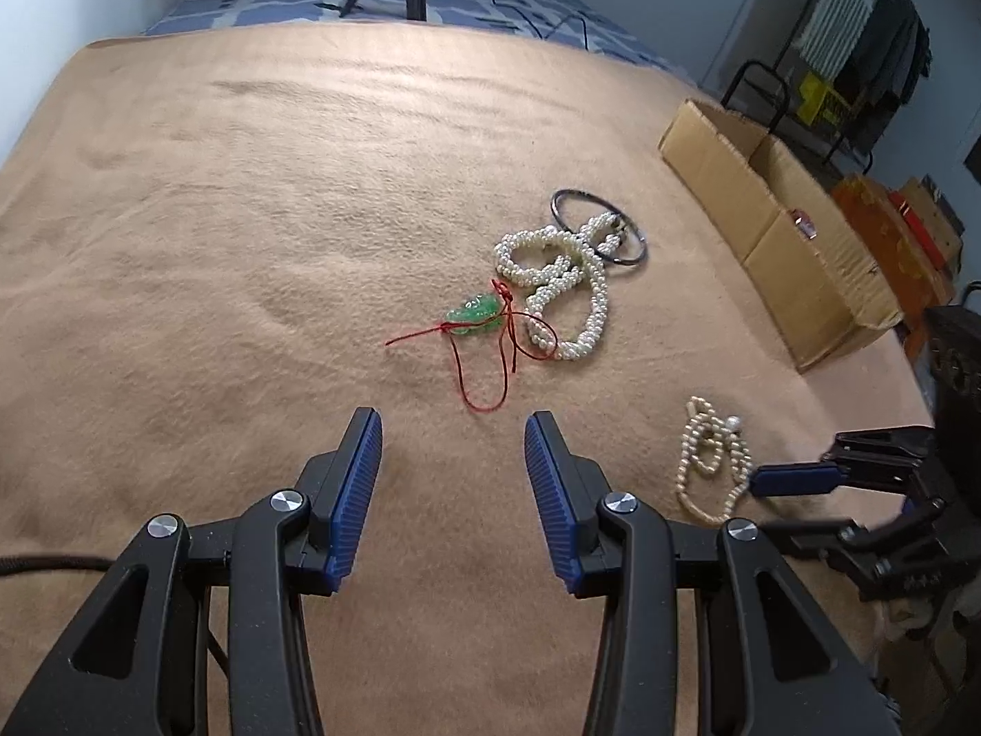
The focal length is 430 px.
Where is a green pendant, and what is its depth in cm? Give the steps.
Pixel: (481, 309)
Edge pixels: (456, 322), (502, 307)
Span in the image = sqrt((502 - 456)**2 + (322 - 307)**2) = 48 px
Actual span ~ 2.4 cm
Depth = focal length * actual span / span in the image = 430 * 2.4 / 48 = 21.5 cm
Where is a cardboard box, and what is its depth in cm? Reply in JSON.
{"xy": [741, 159], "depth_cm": 25.5}
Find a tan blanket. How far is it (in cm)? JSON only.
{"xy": [182, 278], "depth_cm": 17.5}
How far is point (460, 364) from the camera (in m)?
0.182
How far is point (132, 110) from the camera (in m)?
0.246
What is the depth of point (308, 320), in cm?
17.8
